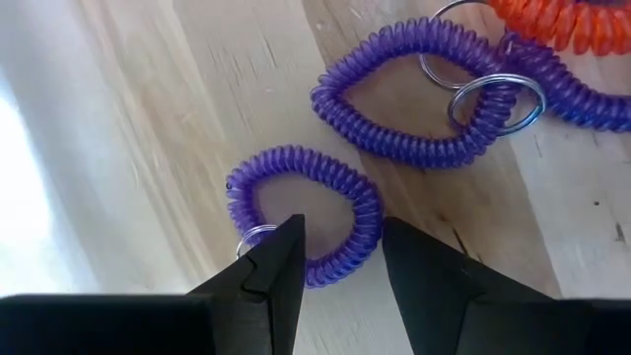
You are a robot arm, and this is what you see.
Q1. Compute the up-down displacement of the purple coil @ (290, 159) from the gripper's pointing axis in the gripper's frame.
A1. Up by 0.031 metres

Q2. Determine the left-right offset of the purple coil @ (290, 159) from the fingertips.
A2. Left by 0.017 metres

Q3. how much to nudge the hand left or right for the orange coil @ (562, 21)
A3. Right by 0.042 metres

